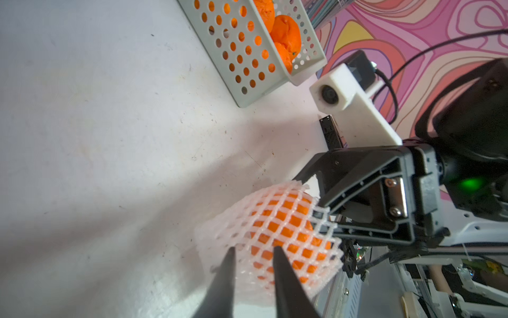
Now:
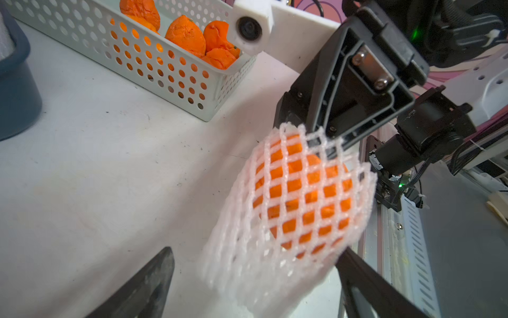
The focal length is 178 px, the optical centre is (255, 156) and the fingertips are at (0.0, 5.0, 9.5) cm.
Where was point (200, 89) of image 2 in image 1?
[256, 77]
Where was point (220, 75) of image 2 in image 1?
[285, 78]
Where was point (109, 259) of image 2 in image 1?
[95, 206]
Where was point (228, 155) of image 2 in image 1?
[247, 153]
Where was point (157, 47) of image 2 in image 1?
[241, 9]
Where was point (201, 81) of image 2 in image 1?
[262, 71]
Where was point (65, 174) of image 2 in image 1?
[81, 78]
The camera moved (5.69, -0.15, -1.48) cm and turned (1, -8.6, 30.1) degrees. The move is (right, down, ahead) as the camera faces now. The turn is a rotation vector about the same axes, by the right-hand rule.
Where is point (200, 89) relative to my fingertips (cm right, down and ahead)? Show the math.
Match in image 1: (256, 77)
Lens distortion: small
With the camera's turn undone = (256, 77) rotated by (-1, 8.6, -30.1) degrees = (243, 84)
Disparity in x = 243 - 200 = 43 px
Pixels from centre = 243 - 255 = -12 px
Depth = (focal length * move right - pixels from centre * move ahead) / disparity = (178 * 5.69 - (-12) * (-1.48)) / 43 = (1012.82 - 17.76) / 43 = 995.06 / 43 = 23.1 cm
Right of the camera ~ -7.1 cm
Down from the camera ~ -8.1 cm
From the fingertips = (right, down, depth) - fingertips = (-7.1, -8.1, 23.1) - (0.0, 5.0, 9.5) = (-7.1, -13.1, 13.6) cm
Between the fingers? no
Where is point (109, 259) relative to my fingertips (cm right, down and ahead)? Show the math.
Match in image 1: (95, 206)
Lens distortion: small
With the camera's turn undone = (95, 206) rotated by (-1, 8.6, -30.1) degrees = (177, 265)
Disparity in x = 177 - 109 = 68 px
Pixels from centre = 177 - 255 = -78 px
Depth = (focal length * move right - pixels from centre * move ahead) / disparity = (178 * 5.69 - (-78) * (-1.48)) / 68 = (1012.82 - 115.44) / 68 = 897.38 / 68 = 13.2 cm
Right of the camera ~ -10.9 cm
Down from the camera ~ 7.2 cm
From the fingertips = (right, down, depth) - fingertips = (-10.9, 7.2, 13.2) - (0.0, 5.0, 9.5) = (-10.9, 2.2, 3.7) cm
Between the fingers? no
